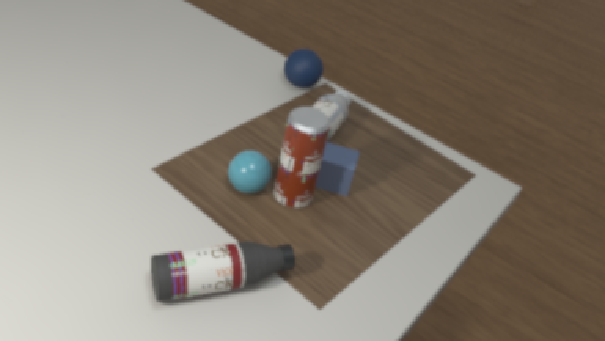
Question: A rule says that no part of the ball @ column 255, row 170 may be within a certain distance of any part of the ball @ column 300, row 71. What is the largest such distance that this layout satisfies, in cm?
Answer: 22.4

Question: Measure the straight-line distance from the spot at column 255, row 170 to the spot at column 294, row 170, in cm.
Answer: 5.3

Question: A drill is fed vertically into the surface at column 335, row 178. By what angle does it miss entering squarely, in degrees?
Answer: 90

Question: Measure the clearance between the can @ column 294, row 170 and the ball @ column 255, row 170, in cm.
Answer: 0.8

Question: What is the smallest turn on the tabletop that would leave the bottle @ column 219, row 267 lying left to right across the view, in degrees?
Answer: 20

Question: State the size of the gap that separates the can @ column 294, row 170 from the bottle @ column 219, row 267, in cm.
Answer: 9.0

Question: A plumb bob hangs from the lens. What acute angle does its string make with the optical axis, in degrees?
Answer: 50

